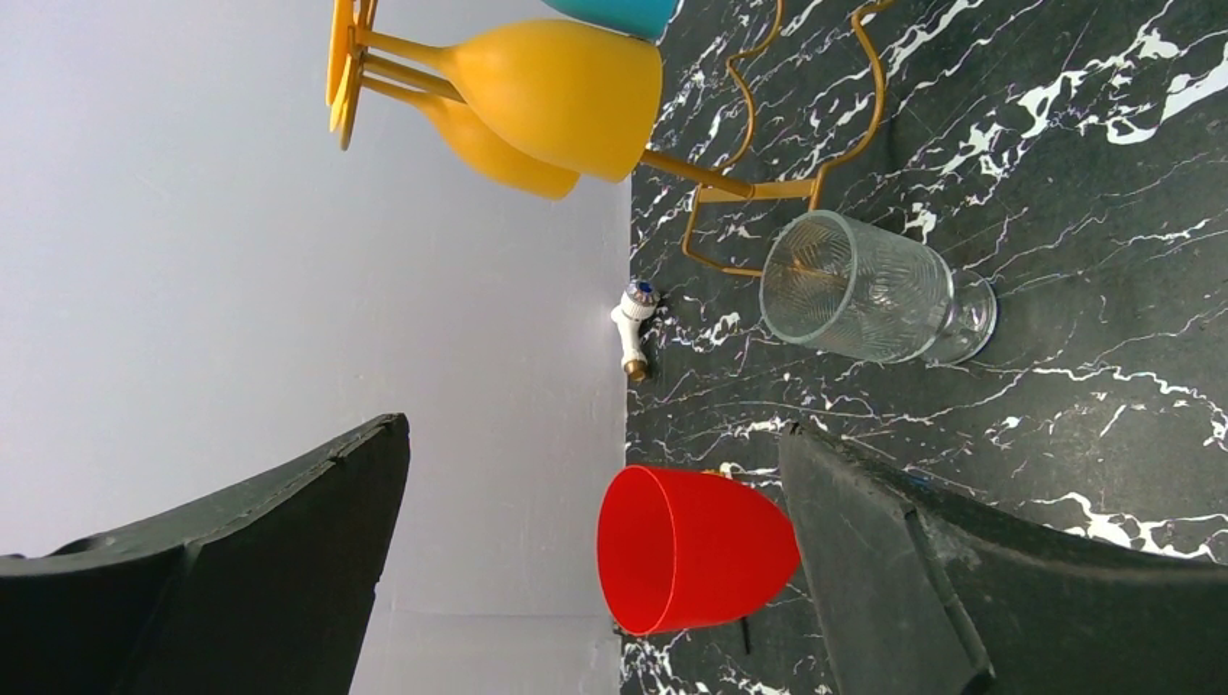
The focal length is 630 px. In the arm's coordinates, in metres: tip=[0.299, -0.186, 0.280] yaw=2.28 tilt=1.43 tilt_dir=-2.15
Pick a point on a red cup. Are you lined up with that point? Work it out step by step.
Red cup: at (697, 546)
Spot straight below the gripper: (1159, 501)
Offset right in the picture ≈ -0.118 m
Offset up in the picture ≈ -0.015 m
Picture right, in the arm's axes = (cos(yaw), sin(yaw)) = (cos(2.28), sin(2.28)) = (-0.651, 0.759)
Picture up, in the arm's axes = (-sin(yaw), cos(yaw)) = (-0.759, -0.651)
Move = offset right × picture right + offset up × picture up = -0.118 × (-0.651, 0.759) + (-0.015) × (-0.759, -0.651) = (0.088, -0.080) m
New position = tip + move = (0.299, -0.186) + (0.088, -0.080) = (0.387, -0.266) m
Length of the move = √(0.088² + (-0.080)²) = 0.119 m
Lined up (within 0.02 m)? 0.119 ≥ 0.02, so no
